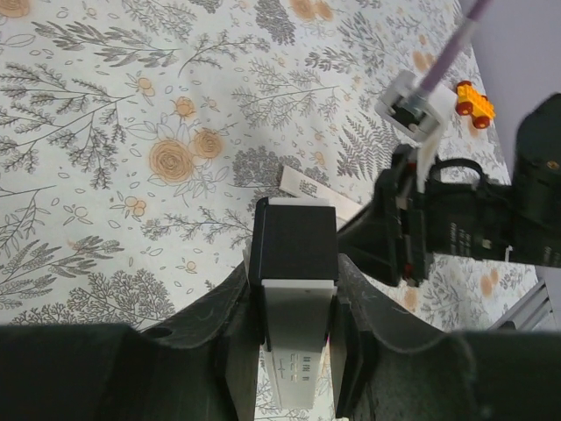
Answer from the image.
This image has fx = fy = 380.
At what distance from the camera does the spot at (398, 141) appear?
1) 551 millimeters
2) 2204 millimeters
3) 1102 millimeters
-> 1)
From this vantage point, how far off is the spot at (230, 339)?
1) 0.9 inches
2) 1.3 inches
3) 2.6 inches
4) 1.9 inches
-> 3)
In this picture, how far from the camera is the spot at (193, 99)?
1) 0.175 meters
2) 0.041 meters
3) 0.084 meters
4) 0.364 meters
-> 4)
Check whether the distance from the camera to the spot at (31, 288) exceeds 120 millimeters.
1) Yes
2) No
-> 1)
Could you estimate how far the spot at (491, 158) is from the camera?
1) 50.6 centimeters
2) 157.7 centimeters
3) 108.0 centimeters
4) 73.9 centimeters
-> 4)
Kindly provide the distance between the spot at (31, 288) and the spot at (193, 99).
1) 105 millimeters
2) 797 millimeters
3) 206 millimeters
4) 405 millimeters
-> 3)
